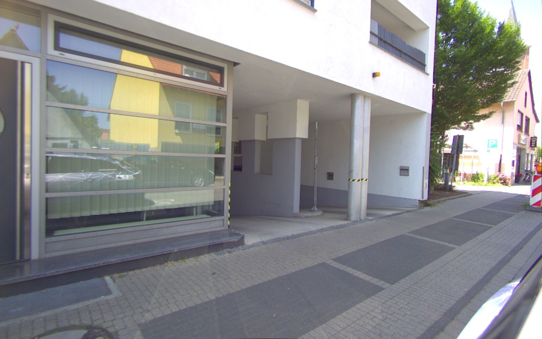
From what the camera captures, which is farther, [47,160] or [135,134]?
[135,134]

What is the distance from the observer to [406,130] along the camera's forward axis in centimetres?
940

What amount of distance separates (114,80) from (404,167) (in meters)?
8.79

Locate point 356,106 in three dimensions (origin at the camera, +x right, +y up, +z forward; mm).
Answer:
(2148, 1390, 6726)

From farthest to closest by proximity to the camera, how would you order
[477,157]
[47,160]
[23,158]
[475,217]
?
[477,157] > [475,217] > [47,160] > [23,158]

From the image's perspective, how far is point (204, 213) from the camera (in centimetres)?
1210

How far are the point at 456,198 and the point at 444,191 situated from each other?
8.36 feet

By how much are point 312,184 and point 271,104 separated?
514cm

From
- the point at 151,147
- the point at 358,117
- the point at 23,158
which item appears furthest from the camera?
the point at 358,117

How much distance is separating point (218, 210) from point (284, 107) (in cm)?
521

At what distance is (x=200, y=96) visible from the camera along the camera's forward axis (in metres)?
4.81

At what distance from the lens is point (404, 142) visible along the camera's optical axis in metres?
9.47

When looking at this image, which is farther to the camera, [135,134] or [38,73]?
[135,134]

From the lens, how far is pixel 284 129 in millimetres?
8102

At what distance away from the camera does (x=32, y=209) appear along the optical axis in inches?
128

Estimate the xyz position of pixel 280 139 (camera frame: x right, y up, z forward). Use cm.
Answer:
(38, 77, 840)

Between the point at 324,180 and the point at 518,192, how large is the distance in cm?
1042

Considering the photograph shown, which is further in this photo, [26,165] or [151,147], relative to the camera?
[151,147]

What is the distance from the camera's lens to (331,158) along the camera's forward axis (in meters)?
11.7

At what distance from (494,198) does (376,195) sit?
18.0 feet

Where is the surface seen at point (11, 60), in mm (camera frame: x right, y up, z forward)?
(-2820, 1122, 3091)

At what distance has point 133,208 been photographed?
4.18 meters

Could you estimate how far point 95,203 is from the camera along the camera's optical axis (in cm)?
390
